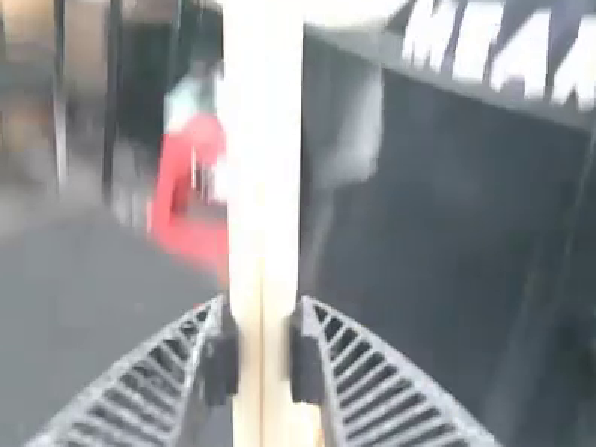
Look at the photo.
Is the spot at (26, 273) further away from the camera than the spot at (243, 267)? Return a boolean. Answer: True
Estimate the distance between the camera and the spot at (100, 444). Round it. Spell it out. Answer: Nine centimetres.
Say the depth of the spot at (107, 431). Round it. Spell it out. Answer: Nine centimetres.
